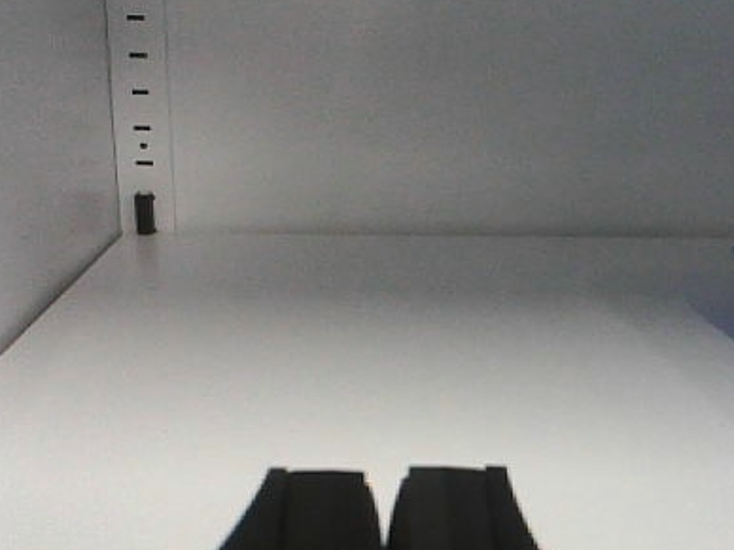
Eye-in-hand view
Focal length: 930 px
The spot at pixel (689, 101) and the spot at pixel (154, 380): which is further from the camera?

It would be the spot at pixel (689, 101).

What's the depth to the spot at pixel (267, 108)?

Roughly 533 mm from the viewpoint.

I want to know how far the spot at pixel (301, 104) is from the camera.

Maybe 533 mm.

